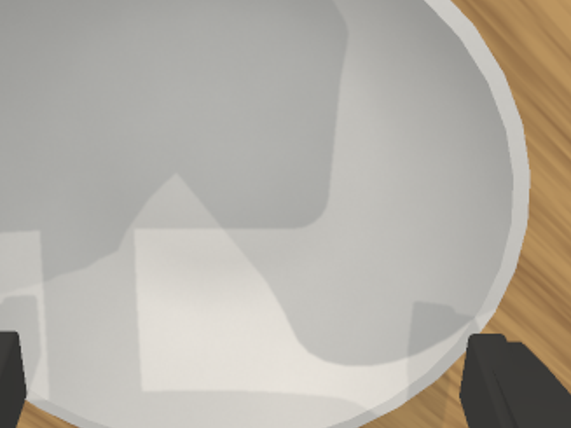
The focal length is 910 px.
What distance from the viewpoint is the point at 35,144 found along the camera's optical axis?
184mm

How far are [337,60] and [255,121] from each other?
0.021m

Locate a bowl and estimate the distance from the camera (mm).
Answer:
(208,173), 191 mm

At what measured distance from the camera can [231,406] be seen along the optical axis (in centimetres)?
20.2

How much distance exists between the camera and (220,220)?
197 mm

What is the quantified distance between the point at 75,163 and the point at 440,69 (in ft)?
0.256

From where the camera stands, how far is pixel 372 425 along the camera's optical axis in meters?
0.234

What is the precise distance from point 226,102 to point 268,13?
21mm

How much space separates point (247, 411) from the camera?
7.92 inches

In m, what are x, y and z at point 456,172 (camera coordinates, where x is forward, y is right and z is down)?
(0.178, 0.033, -0.008)

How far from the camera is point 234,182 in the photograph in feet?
0.631

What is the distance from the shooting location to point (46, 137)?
7.27 inches

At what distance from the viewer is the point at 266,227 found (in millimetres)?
198

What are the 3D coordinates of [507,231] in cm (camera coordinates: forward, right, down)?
(17.1, 4.2, 0.3)
